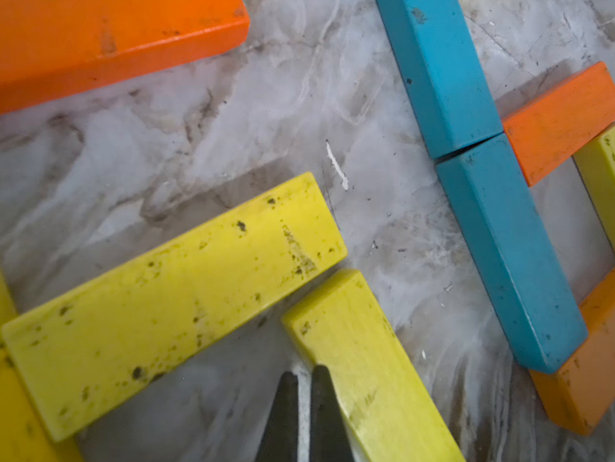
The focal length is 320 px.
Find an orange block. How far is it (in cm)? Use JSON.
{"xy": [6, 38], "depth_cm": 8.0}
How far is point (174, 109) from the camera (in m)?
0.105
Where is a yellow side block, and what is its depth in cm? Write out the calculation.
Location: (107, 337)
Opposite edges: (154, 250), (203, 348)
Size in pixels = √((203 - 154)² + (348 - 250)²) = 110 px
Real size ≈ 2.8 cm
Distance from the camera = focal length · real size / size in pixels = 320 · 2.8 / 110 = 8.1 cm
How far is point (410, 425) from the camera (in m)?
0.103
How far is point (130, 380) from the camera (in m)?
0.079
